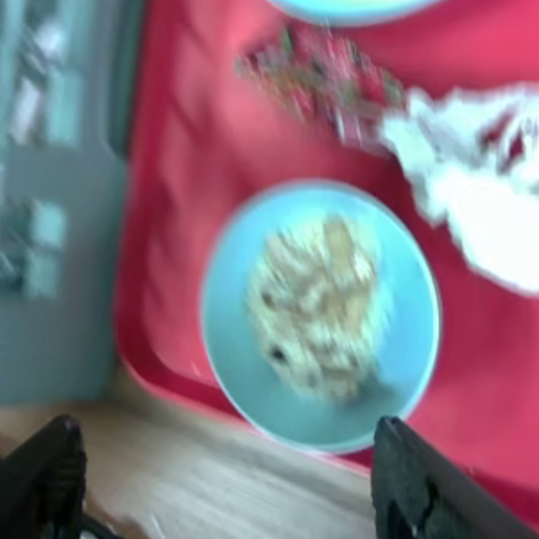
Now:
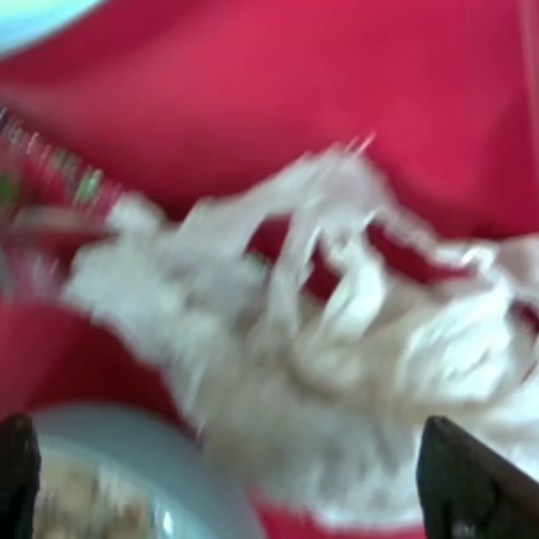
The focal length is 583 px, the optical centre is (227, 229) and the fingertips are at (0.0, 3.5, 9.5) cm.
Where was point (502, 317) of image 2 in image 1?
out of view
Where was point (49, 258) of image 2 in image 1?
[366, 125]
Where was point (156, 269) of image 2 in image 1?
[424, 130]
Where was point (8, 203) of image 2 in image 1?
[351, 96]
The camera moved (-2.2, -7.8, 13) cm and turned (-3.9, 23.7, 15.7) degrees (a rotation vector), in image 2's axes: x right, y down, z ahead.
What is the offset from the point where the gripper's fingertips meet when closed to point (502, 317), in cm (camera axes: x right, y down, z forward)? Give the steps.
In image 1: out of view, so can't triangulate
Depth by eye ~ 12.0 cm
Right of the camera = (x - centre x) * depth / focal length = (502 - 227) * 12.0 / 583 = 5.7 cm
Down from the camera = (y - centre y) * depth / focal length = (317 - 229) * 12.0 / 583 = 1.8 cm
Offset = (right, down, depth) - fingertips = (5.7, 1.8, 12.0) - (0.0, 3.5, 9.5) = (5.7, -1.7, 2.5) cm
Between the fingers? no
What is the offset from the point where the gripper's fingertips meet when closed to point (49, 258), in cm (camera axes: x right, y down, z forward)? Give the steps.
In image 1: (366, 125)
Lens distortion: small
With the camera's turn undone = (366, 125) rotated by (3.9, -23.7, -15.7) degrees = (85, 83)
Disparity in y = 83 - 258 = -175 px
Pixels from centre = 83 - 229 = -146 px
Depth = (focal length * move down - pixels from centre * move ahead) / disparity = (583 * (-7.8) - (-146) * 13) / (-175) = (-4547.4 - (-1898)) / (-175) = -2649.4 / (-175) = 15.1 cm
Right of the camera = (x - centre x) * depth / focal length = (49 - 227) * 15.1 / 583 = -4.6 cm
Down from the camera = (y - centre y) * depth / focal length = (258 - 229) * 15.1 / 583 = 0.8 cm
Offset = (right, down, depth) - fingertips = (-4.6, 0.8, 15.1) - (0.0, 3.5, 9.5) = (-4.6, -2.7, 5.6) cm
Between the fingers? no
